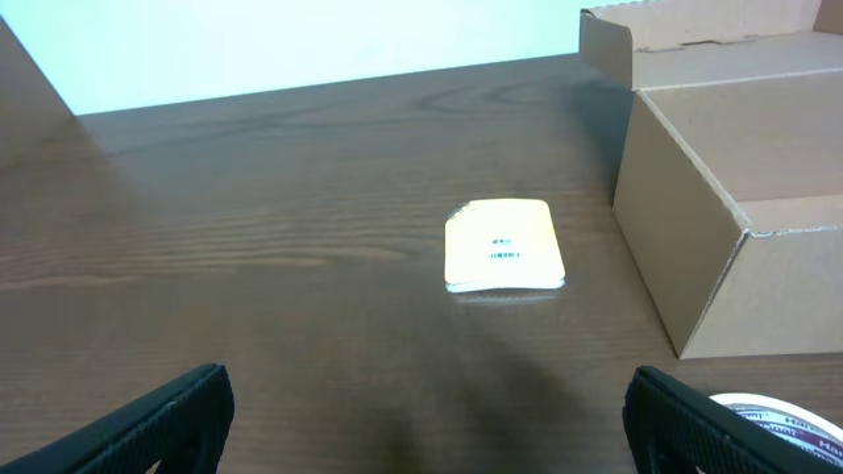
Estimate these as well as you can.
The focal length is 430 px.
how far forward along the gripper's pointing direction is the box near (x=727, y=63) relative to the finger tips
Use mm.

255 millimetres

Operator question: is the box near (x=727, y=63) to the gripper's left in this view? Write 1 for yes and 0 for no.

0

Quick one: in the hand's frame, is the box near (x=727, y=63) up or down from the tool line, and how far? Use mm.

51 millimetres up

